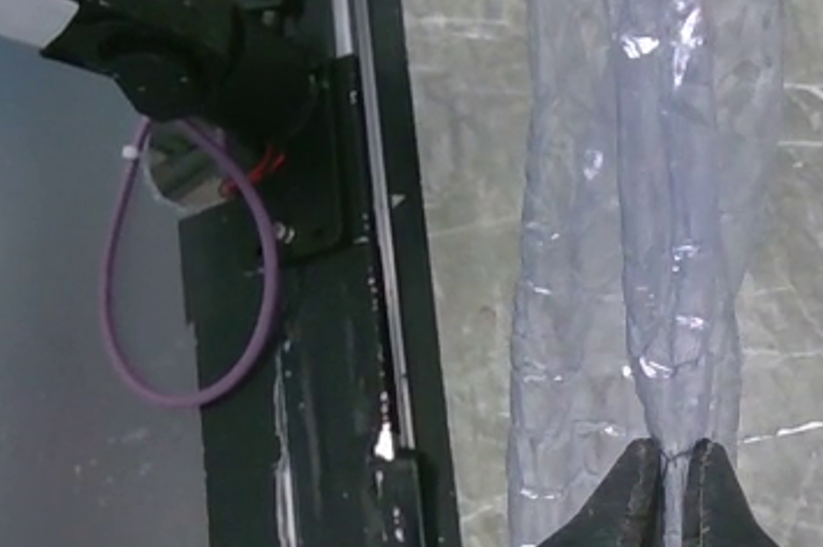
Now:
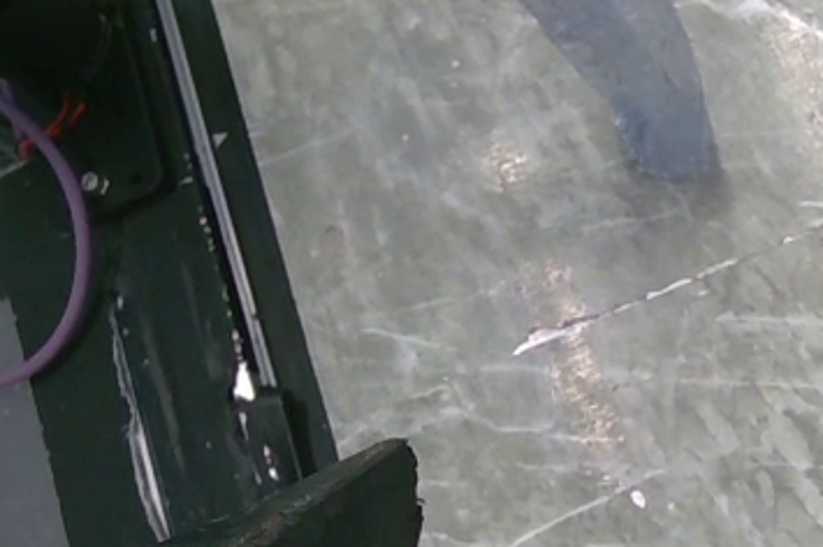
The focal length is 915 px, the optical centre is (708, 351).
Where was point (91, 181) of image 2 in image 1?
[280, 231]
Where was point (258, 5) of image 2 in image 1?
[450, 82]
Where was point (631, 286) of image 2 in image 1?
[764, 419]
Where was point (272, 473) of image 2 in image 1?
[398, 534]
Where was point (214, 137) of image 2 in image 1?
[392, 199]
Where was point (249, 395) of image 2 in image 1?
[388, 455]
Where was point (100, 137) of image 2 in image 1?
[294, 189]
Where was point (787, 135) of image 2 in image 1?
out of view
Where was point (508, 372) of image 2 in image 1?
hidden
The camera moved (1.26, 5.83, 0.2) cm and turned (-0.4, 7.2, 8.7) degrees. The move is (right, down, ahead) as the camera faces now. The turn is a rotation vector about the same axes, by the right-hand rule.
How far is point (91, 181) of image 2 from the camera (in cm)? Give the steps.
In image 1: (280, 231)
Lens distortion: too large to triangulate
Estimated depth ~ 47.0 cm
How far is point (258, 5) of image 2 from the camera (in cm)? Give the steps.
In image 1: (450, 82)
Lens distortion: small
With the camera's turn undone = (450, 82) rotated by (0.4, -7.2, -8.7) degrees = (279, 115)
Parallax in y = 115 - 5 = 110 px
Pixels from centre = 115 - 351 = -236 px
Depth = (focal length * move down - pixels from centre * move ahead) / parallax = (915 * 5.83 - (-236) * 0.2) / 110 = (5334.45 - (-47.2)) / 110 = 5381.65 / 110 = 48.9 cm
